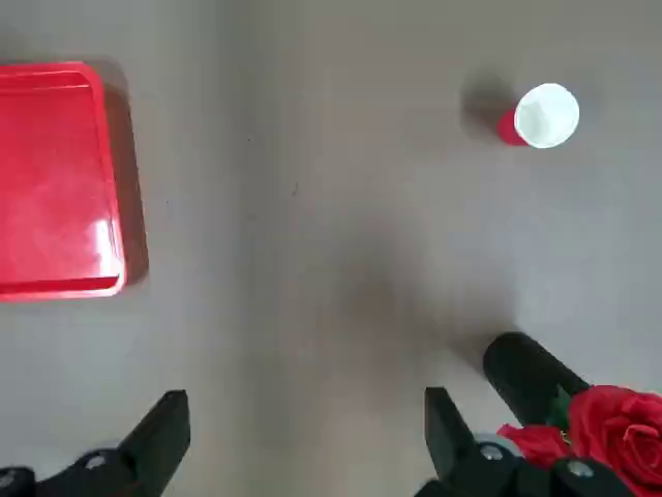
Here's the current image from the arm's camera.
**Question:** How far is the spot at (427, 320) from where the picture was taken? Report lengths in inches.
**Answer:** 24.3 in

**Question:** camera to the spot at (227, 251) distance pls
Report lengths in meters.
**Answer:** 0.609 m

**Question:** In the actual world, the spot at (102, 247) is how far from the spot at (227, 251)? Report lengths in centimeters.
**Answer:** 19.2 cm

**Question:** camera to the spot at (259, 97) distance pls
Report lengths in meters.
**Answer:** 0.573 m

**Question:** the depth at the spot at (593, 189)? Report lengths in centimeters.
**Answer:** 57.8 cm

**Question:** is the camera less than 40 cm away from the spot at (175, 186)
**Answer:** No

